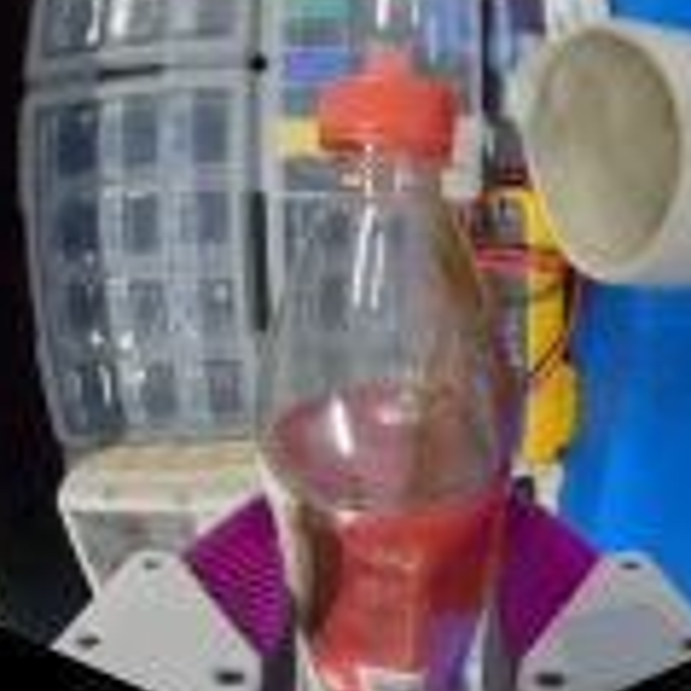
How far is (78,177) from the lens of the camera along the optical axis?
313mm

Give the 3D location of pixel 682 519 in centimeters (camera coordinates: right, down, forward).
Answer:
(16.9, 9.7, 20.8)

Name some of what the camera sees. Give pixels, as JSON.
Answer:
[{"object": "clear plastic bottle", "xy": [386, 362]}]

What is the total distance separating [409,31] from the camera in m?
0.264

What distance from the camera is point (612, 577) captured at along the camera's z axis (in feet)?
0.281

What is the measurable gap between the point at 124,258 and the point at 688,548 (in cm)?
39.8

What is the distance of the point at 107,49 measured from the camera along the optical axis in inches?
11.24

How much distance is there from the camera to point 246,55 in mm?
303

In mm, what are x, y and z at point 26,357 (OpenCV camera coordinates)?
(-312, 21, 423)

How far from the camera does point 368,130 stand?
84 millimetres

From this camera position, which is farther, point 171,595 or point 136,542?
point 136,542

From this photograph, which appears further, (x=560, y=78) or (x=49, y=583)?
(x=49, y=583)

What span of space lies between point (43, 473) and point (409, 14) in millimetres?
512

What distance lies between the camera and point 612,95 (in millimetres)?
132

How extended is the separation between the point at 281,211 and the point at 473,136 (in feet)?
0.449

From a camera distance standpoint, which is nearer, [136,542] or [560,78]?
[560,78]

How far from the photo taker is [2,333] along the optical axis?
37.5cm
